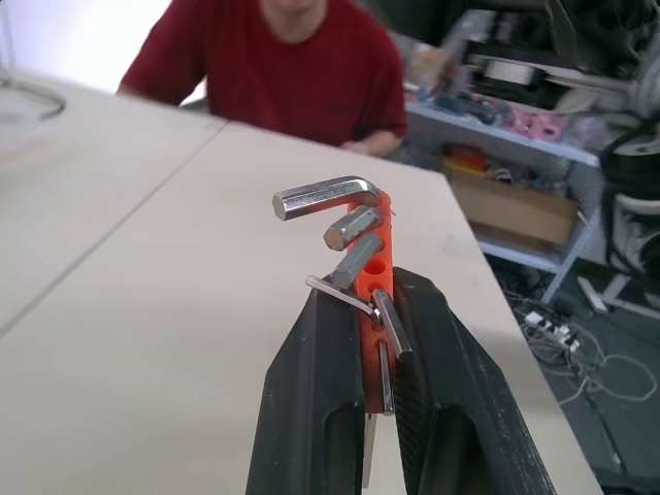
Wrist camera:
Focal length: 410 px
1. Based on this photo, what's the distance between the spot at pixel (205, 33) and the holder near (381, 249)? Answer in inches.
About 35 in
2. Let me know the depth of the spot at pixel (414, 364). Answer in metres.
About 0.07 m
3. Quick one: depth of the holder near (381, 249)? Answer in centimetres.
About 9 cm
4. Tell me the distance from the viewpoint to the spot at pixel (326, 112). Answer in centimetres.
About 86 cm
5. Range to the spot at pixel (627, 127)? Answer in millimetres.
About 235 mm
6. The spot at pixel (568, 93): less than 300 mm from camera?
Yes
